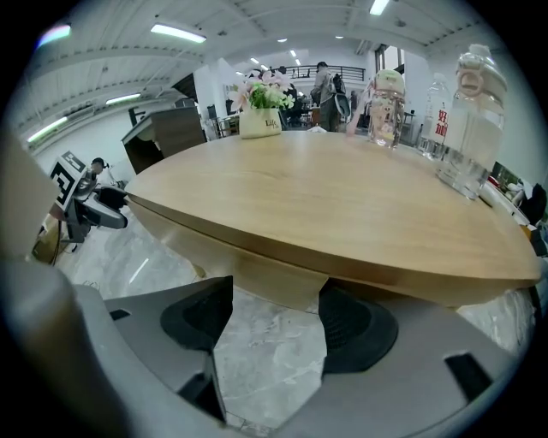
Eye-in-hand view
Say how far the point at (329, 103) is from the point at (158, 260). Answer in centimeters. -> Around 300.5 centimeters
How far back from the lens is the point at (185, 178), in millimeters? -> Around 127 millimeters
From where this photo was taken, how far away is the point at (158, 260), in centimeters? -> Around 55.2 centimeters
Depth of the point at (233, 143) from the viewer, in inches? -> Around 11.5 inches
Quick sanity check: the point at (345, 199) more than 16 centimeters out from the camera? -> No
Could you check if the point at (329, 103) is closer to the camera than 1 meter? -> No
